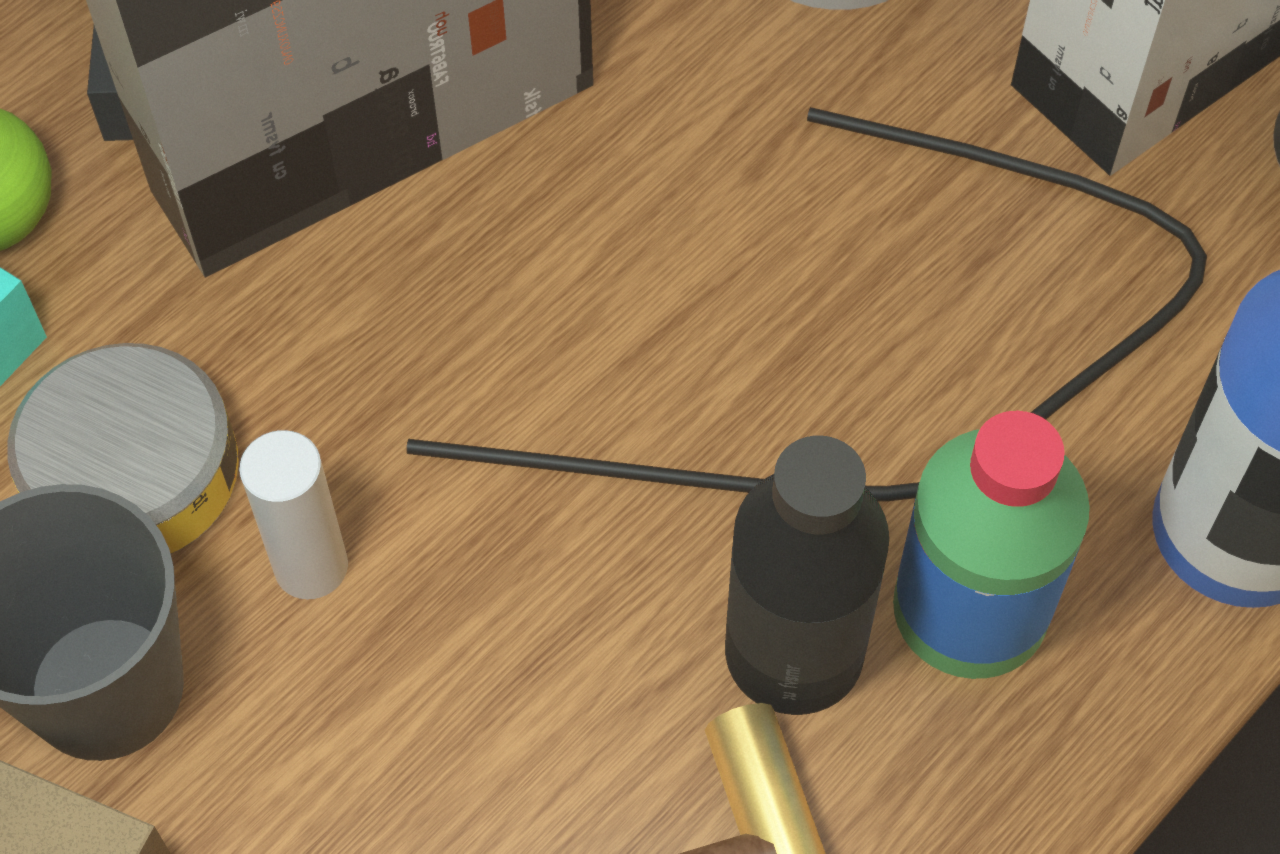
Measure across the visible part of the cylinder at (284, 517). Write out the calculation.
Actual span: about 2.8 cm
Edges: (258, 526), (331, 502)
Span in pixels = sqrt((331 - 258)^2 + (526 - 502)^2) = 77 px
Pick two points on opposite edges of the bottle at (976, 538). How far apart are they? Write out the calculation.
Actual span: about 5.8 cm
Edges: (911, 517), (1070, 570)
Span in pixels = sqrt((1070 - 911)^2 + (570 - 517)^2) = 168 px
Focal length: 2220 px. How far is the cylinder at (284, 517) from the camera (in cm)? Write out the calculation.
Depth = focal length * actual span / span in pixels = 2220 * 2.8 / 77 = 80.7 cm
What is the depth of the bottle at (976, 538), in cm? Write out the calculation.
Depth = focal length * actual span / span in pixels = 2220 * 5.8 / 168 = 76.6 cm
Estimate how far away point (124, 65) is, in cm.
83.5
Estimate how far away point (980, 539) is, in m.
0.76
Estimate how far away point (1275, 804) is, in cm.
159.5
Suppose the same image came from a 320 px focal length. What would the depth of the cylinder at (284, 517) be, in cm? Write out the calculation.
Depth = focal length * actual span / span in pixels = 320 * 2.8 / 77 = 11.6 cm
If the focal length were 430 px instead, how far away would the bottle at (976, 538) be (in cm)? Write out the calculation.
Depth = focal length * actual span / span in pixels = 430 * 5.8 / 168 = 14.8 cm
